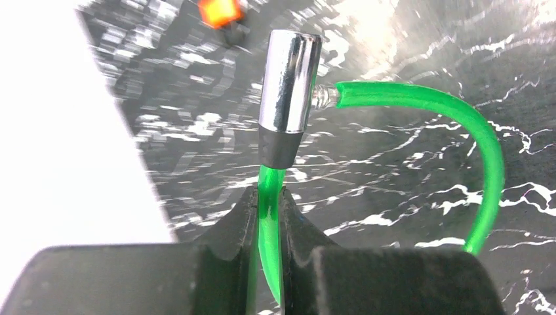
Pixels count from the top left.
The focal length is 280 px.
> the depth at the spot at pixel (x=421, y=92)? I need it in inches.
5.3 in.
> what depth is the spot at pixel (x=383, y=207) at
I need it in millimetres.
Roughly 306 mm.
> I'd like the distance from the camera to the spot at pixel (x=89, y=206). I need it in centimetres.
It's about 43.3 cm away.
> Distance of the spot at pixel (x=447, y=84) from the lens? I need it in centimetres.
Looks like 24.9 cm.
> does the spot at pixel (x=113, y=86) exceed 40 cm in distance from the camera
yes
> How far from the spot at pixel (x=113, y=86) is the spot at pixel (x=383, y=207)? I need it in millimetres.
Around 466 mm.
